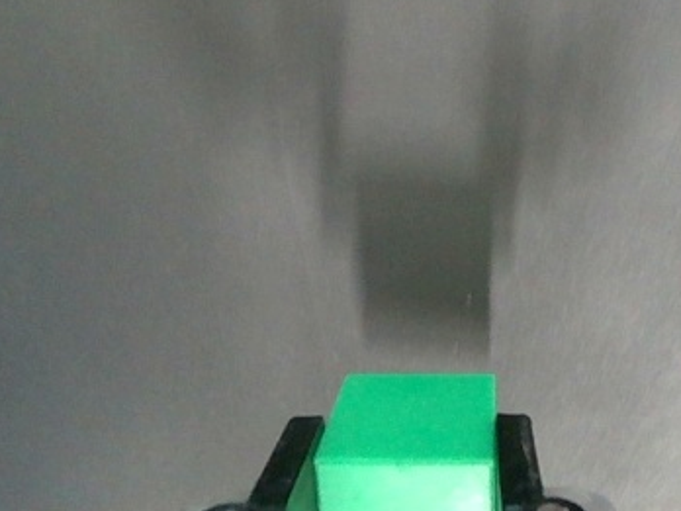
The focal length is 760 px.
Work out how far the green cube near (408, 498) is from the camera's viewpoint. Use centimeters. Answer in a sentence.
It's about 14.5 centimetres away.
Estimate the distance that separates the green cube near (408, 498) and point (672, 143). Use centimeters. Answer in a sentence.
That's roughly 10.2 centimetres.
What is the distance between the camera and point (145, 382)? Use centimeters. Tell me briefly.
Somewhere near 24.4 centimetres.
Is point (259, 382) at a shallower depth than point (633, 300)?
no
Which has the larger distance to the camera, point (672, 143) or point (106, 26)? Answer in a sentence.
That's point (106, 26).
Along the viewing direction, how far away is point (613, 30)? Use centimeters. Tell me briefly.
About 16.6 centimetres from the camera.
